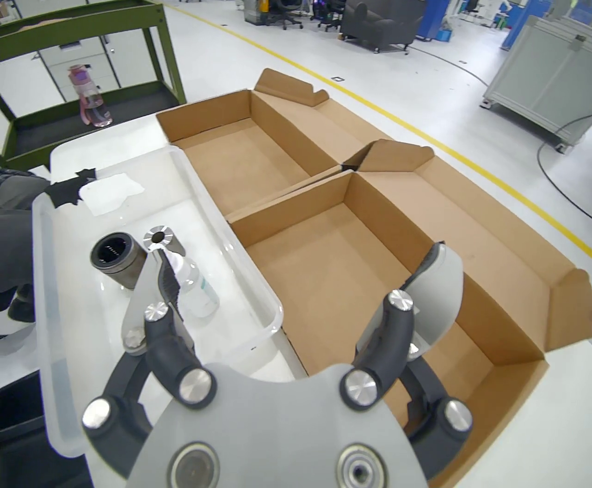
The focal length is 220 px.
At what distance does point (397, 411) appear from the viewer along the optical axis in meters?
0.228

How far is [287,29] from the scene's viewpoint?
3.287 m

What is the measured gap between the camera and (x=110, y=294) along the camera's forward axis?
0.297 meters

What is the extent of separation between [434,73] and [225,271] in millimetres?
3642

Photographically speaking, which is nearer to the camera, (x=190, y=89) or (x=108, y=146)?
(x=108, y=146)

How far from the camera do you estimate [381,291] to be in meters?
0.308

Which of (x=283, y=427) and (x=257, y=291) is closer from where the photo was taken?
(x=283, y=427)

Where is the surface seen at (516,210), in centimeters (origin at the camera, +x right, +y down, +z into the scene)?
(142.8, -15.0, 126.9)

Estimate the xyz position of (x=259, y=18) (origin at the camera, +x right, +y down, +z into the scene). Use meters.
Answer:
(-0.459, -3.479, 3.354)

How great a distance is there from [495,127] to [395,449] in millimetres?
2847

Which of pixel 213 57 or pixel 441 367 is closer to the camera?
pixel 441 367

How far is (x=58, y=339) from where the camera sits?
10.00 inches

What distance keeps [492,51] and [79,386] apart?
22.177 feet

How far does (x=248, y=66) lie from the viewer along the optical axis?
224.6cm

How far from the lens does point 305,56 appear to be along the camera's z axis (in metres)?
2.547

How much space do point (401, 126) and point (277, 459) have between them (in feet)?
6.905

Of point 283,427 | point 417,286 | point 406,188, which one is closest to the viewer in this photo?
point 283,427

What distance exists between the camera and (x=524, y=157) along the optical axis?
1640 mm

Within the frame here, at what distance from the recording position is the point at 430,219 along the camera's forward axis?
32.0 cm

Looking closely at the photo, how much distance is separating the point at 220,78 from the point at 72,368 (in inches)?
96.26

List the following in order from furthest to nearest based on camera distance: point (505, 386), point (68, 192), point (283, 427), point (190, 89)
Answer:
point (190, 89) > point (68, 192) > point (505, 386) > point (283, 427)

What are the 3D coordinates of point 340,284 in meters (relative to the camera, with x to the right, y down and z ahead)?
(0.073, 0.071, 0.312)

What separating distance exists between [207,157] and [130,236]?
25.0 cm
